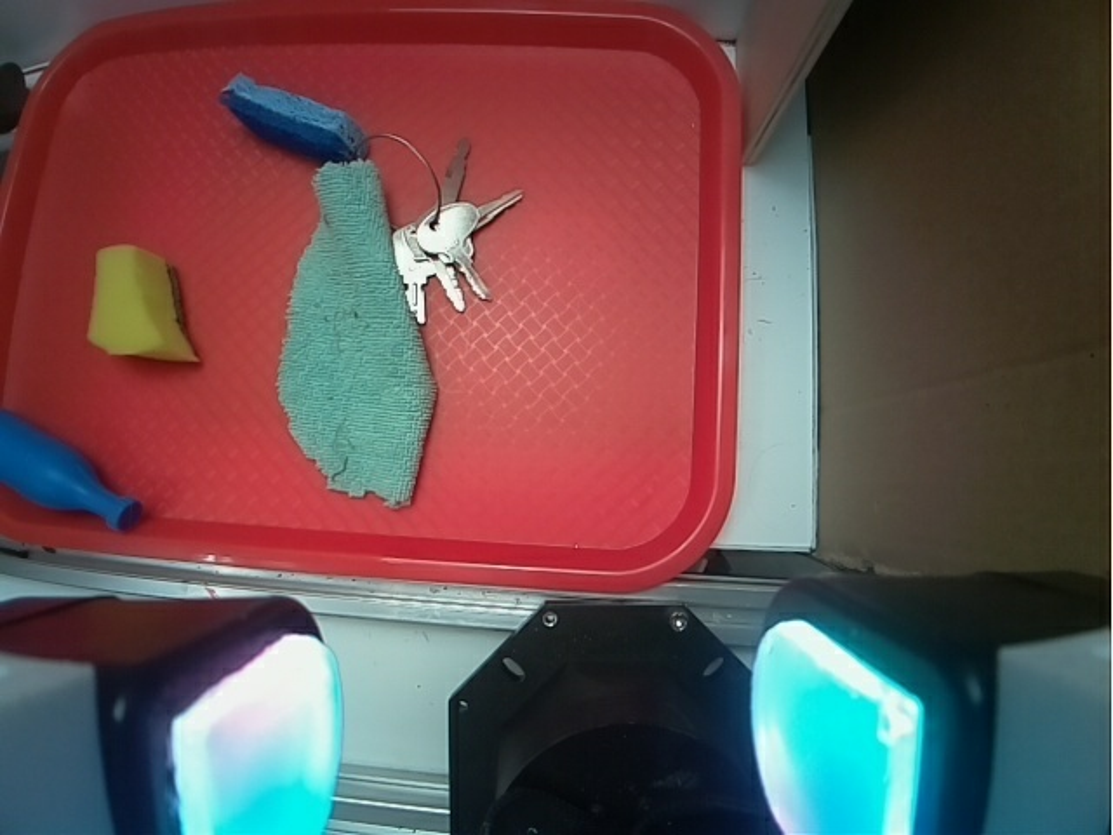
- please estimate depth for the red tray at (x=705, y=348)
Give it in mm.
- 293mm
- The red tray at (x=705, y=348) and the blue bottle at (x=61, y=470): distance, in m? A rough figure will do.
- 0.33m
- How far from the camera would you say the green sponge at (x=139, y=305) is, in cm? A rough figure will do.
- 27cm
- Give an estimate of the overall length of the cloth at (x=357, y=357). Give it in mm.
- 145mm
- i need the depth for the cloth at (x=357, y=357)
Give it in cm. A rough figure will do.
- 29cm
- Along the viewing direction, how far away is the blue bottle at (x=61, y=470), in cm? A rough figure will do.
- 27cm
